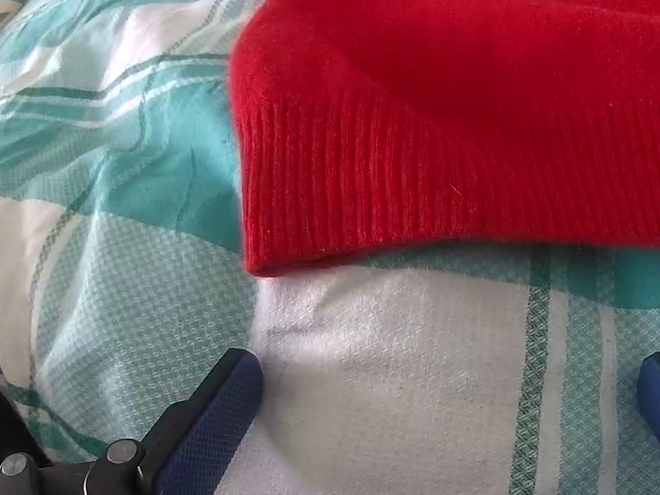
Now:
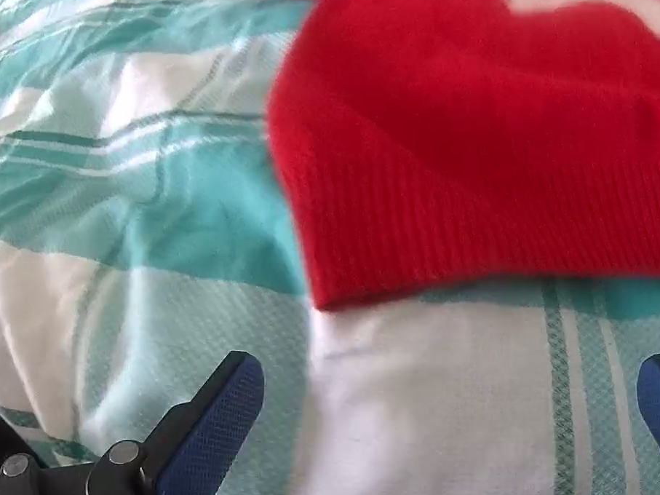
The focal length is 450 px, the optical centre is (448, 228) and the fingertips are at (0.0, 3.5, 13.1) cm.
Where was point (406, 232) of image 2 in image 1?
[357, 183]
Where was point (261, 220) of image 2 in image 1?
[224, 167]
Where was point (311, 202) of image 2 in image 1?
[256, 147]
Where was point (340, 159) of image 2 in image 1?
[294, 98]
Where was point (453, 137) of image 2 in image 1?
[439, 68]
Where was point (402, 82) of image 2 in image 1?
[394, 16]
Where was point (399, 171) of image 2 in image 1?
[360, 111]
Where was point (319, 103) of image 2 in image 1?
[288, 38]
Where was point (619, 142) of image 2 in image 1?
[647, 75]
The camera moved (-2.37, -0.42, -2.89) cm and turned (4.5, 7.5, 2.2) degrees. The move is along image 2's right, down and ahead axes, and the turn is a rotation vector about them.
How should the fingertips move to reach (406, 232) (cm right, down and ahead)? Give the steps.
In image 1: (357, 183)
Lens distortion: small
With the camera's turn undone = (357, 183) rotated by (-4.5, -7.5, -2.2) degrees = (293, 222)
Shift in x = 293 − 406 = -113 px
Pixels from centre = 293 − 448 = -155 px
Depth = (focal length × move right − pixels from centre × move ahead) ÷ shift = (450 × (-2.37) − (-155) × (-2.89)) ÷ (-113) = (-1066.5 − 447.95) ÷ (-113) = -1514.45 ÷ (-113) = 13.4 cm
Right of the camera = (x − centre x) × depth ÷ focal length = (406 − 448) × 13.4 ÷ 450 = -1.3 cm
Down from the camera = (y − centre y) × depth ÷ focal length = (232 − 228) × 13.4 ÷ 450 = 0.1 cm
Offset = (right, down, depth) − fingertips = (-1.3, 0.1, 13.4) − (0.0, 3.5, 13.1) = (-1.3, -3.4, 0.3) cm
If I closed now, would that point be between the fingertips? no
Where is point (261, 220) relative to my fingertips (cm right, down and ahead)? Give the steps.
In image 1: (224, 167)
Lens distortion: too large to triangulate
Estimated depth ≈ 15.3 cm
Right of the camera ≈ -6.8 cm
Down from the camera ≈ -0.3 cm
Offset = (right, down, depth) − fingertips = (-6.8, -0.3, 15.3) − (0.0, 3.5, 13.1) = (-6.8, -3.8, 2.2) cm
If I closed now, would that point be between the fingertips? no
